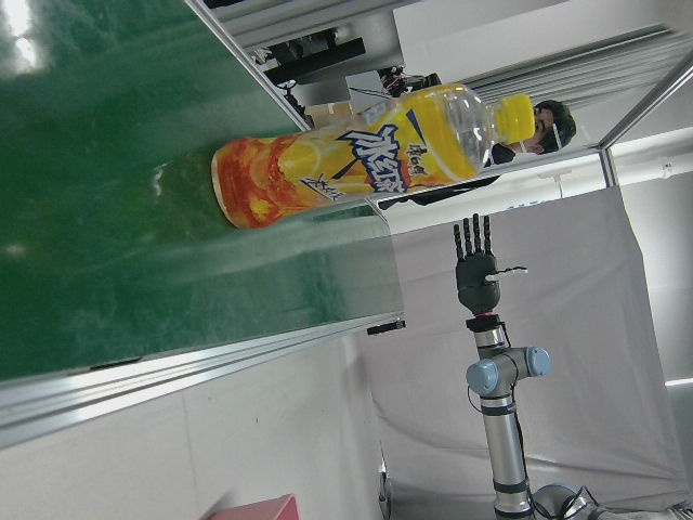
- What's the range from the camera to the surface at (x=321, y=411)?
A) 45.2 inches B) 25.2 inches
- A)
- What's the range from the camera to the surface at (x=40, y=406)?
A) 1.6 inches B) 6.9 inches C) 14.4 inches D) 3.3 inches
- B)
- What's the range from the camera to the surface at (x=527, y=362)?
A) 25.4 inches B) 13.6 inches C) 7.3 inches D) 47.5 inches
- D)
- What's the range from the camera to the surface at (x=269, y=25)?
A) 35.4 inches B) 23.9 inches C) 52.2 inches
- B)
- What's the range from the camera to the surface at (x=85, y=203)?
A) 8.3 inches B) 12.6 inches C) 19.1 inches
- A)
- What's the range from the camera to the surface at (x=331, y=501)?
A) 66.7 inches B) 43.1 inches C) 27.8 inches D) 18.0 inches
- B)
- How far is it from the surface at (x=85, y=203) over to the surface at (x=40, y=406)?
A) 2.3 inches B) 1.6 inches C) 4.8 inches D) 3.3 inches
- D)
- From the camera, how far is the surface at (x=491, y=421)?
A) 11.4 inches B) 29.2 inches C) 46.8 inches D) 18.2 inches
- C)
